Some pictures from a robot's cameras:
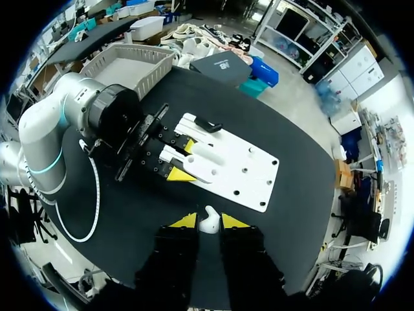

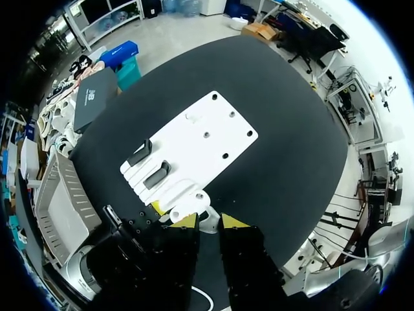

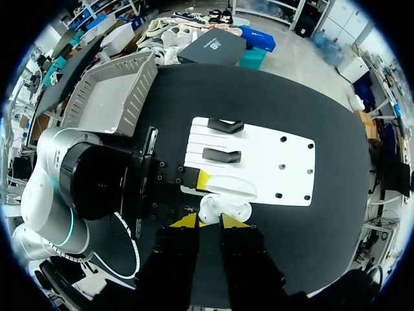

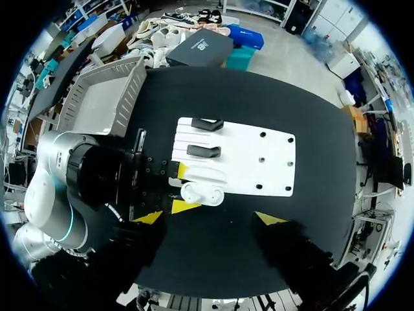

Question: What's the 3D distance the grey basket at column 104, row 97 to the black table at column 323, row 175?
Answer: I get 0.752 m.

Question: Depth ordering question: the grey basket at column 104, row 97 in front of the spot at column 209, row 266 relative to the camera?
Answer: Nope

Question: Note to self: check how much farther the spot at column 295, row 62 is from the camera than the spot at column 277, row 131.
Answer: by 0.936 m

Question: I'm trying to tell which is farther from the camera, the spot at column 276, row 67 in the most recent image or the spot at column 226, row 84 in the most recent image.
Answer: The farther one is the spot at column 276, row 67 in the most recent image.

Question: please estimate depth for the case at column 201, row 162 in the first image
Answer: Its depth is about 0.177 m.

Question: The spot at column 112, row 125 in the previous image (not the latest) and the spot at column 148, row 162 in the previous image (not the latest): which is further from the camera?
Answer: The spot at column 112, row 125 in the previous image (not the latest) is further.

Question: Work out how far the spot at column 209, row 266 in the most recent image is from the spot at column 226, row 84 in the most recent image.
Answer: Just about 0.487 m.

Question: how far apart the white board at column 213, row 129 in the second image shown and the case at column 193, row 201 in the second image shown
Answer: Roughly 0.195 m.

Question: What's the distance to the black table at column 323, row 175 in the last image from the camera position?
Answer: It's 0.303 m away.

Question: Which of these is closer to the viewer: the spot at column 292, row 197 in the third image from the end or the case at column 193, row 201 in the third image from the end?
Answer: The case at column 193, row 201 in the third image from the end, by the look of it.

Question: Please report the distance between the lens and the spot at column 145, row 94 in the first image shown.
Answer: It's about 0.345 m away.

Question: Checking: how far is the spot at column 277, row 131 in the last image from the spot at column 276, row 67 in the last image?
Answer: 1.546 m

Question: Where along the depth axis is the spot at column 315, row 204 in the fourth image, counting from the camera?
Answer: Around 0.294 m.

